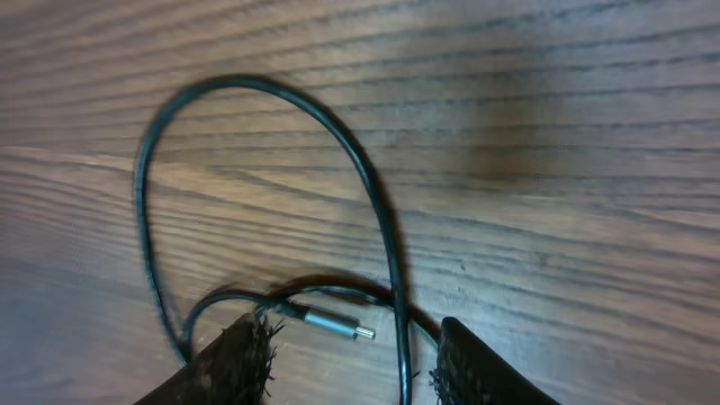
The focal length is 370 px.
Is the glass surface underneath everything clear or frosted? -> The surface isn't glass; it looks like brown wood with dark grain lines.
ok so pixel <395, 47> and pixel <66, 26>, which one is further away from the camera in this shot -> Pixel <66, 26>
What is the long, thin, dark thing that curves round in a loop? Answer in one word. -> Cable
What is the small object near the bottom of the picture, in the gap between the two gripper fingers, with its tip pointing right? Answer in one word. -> Connector
Distance from pixel <693, 228> to the plug at <335, 326> in inches? No need to be exact. -> 5 inches
Estimate the distance from the camera to the plug at <335, 326>. Report lengths in inches. No need to be exact. -> 6 inches
